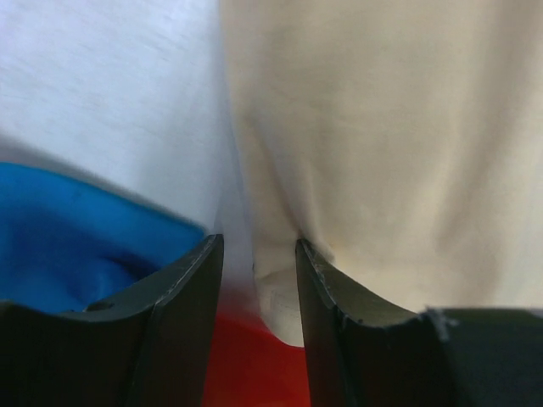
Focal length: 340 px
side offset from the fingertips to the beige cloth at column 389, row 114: 4 cm to the right
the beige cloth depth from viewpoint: 11 cm
